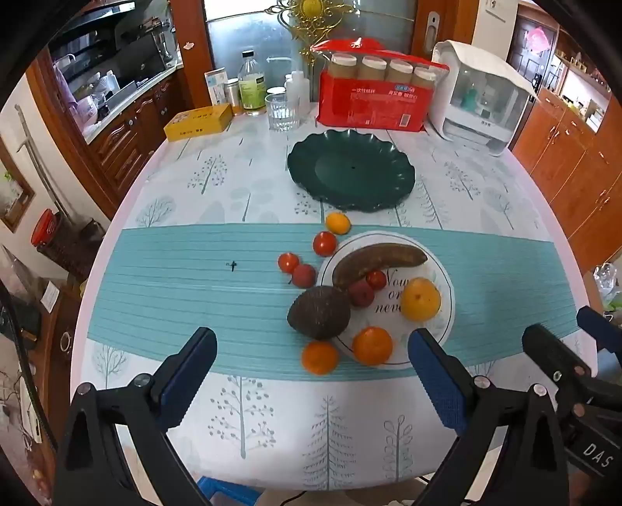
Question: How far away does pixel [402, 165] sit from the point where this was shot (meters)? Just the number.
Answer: 0.420

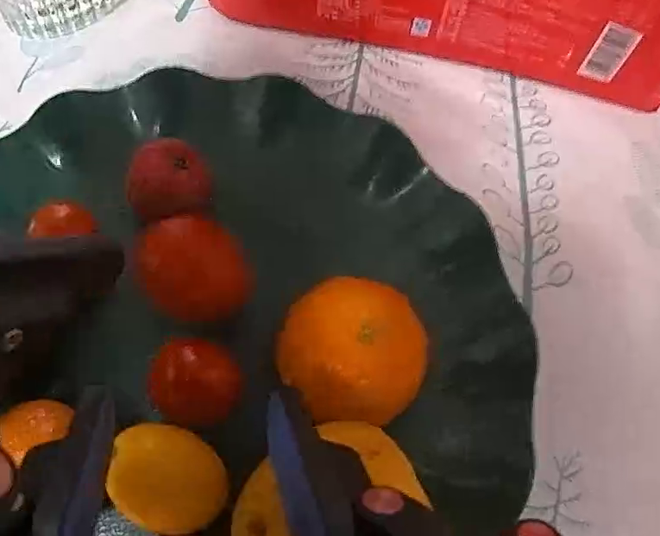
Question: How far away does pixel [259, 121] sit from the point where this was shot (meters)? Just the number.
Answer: 0.201

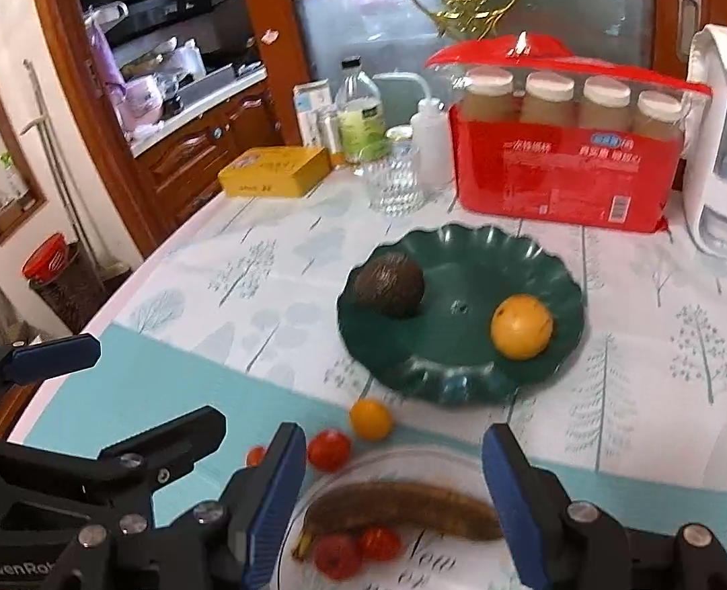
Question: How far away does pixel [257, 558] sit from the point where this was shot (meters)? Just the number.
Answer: 0.067

